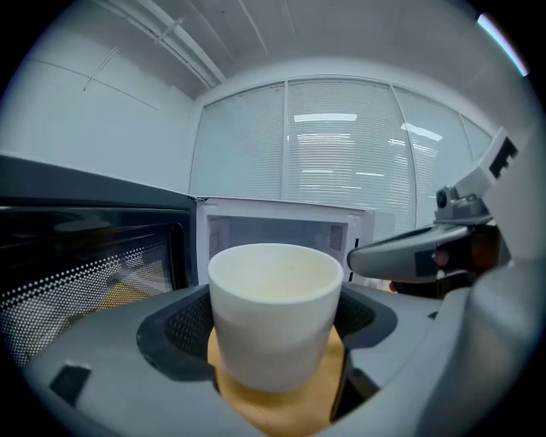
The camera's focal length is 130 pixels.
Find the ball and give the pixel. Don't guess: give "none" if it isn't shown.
none
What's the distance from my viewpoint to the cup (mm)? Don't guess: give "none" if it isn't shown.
The z-distance from the camera to the cup is 52mm.
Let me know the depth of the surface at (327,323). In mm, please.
The surface at (327,323) is at a depth of 67mm.
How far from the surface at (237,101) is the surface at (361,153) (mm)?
Measured point to point, the surface at (361,153) and the surface at (237,101) are 1479mm apart.
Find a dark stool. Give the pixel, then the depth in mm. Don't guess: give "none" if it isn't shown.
none
